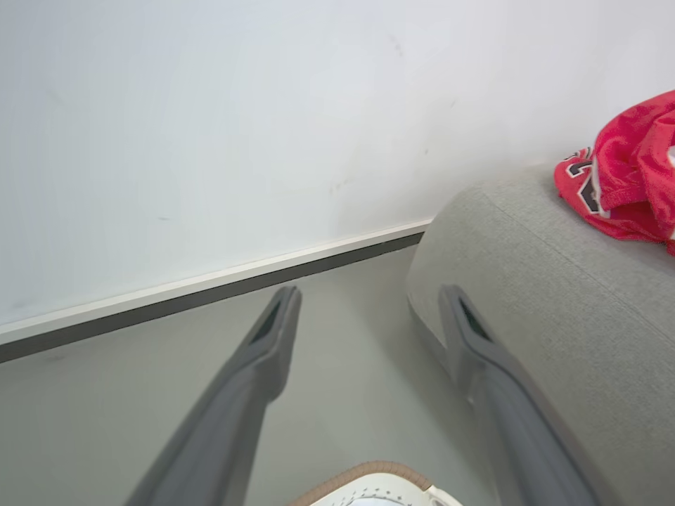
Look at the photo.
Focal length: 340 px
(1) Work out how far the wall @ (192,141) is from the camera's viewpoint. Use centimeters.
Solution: 46.8 centimeters
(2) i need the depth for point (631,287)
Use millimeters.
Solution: 324 millimeters
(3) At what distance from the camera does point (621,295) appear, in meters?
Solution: 0.324 meters
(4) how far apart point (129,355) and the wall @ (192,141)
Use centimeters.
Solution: 35.4 centimeters
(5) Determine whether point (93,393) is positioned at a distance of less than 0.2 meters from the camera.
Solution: no
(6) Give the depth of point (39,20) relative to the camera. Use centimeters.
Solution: 32.9 centimeters
